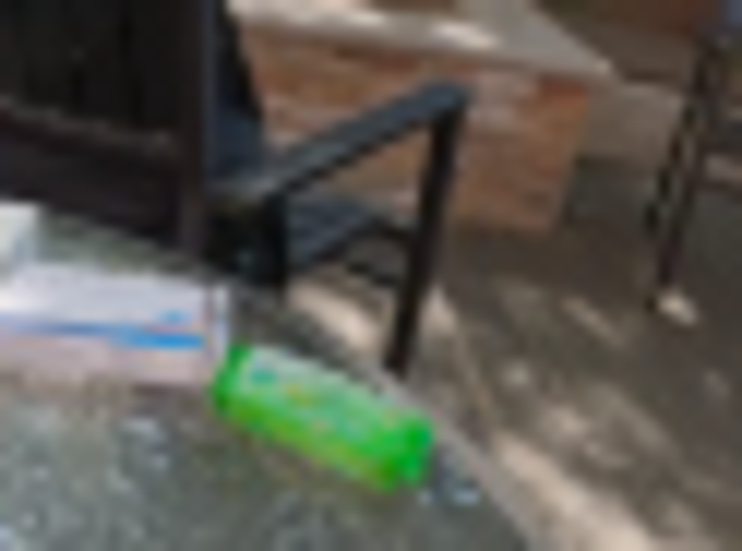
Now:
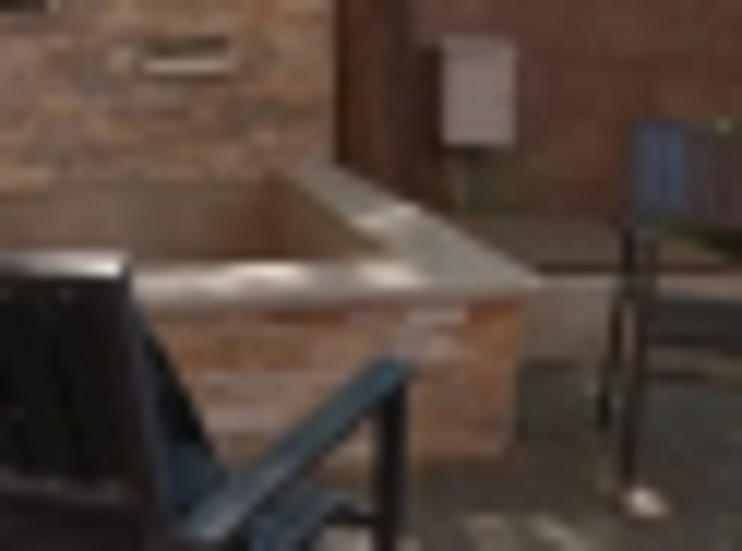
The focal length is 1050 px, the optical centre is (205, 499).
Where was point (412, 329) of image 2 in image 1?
[478, 87]
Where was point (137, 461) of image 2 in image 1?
[188, 115]
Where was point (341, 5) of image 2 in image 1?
out of view
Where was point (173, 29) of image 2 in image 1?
out of view
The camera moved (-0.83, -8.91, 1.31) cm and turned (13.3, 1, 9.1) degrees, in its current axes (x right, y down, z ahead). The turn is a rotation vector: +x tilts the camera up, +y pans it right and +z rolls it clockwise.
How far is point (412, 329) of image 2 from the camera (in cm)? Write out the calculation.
Match in image 1: (478, 87)
Lens distortion: too large to triangulate
Depth ≈ 237.8 cm
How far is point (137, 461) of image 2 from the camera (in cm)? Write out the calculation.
Match in image 1: (188, 115)
Lens distortion: too large to triangulate
Depth ≈ 91.5 cm
